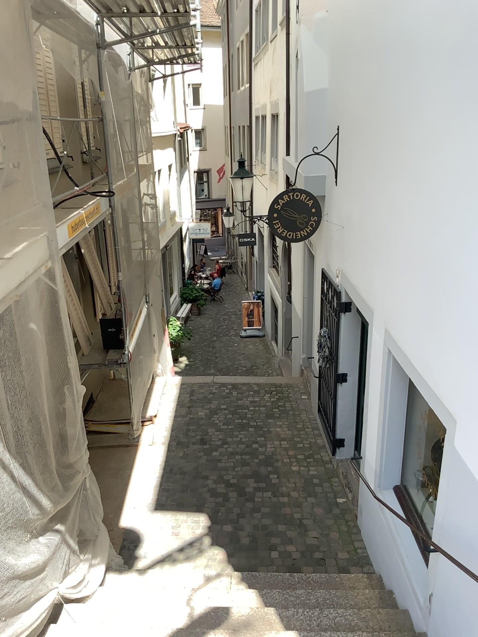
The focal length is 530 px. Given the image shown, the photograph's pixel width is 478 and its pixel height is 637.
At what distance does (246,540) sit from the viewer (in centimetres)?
485

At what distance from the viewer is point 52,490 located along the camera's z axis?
3.36 metres

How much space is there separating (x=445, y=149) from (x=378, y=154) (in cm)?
126

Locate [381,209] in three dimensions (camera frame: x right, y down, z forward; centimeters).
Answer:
(103, -79, 389)

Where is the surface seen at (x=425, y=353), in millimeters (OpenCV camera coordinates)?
(1091, 216, 3119)

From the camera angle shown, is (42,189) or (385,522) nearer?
(42,189)

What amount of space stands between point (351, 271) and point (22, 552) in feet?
11.6

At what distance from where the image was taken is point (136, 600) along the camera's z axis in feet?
12.7

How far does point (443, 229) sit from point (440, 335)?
1.90ft

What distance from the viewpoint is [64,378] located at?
3.78 m

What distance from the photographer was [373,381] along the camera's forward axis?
457 cm

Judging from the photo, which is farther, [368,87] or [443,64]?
[368,87]

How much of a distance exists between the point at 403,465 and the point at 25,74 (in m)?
3.78

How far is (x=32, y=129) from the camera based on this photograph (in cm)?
299

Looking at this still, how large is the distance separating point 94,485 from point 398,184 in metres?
3.45

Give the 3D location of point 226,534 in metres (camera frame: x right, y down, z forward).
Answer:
(-0.12, 2.03, 4.93)

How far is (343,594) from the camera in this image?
3963 millimetres

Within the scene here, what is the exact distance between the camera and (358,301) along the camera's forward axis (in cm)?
487

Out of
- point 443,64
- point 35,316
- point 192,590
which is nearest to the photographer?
point 443,64

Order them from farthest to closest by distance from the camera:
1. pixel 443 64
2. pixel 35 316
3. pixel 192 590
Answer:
pixel 192 590 → pixel 35 316 → pixel 443 64

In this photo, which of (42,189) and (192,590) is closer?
(42,189)

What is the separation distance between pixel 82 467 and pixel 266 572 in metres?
1.75

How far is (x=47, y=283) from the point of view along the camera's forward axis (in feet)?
11.1
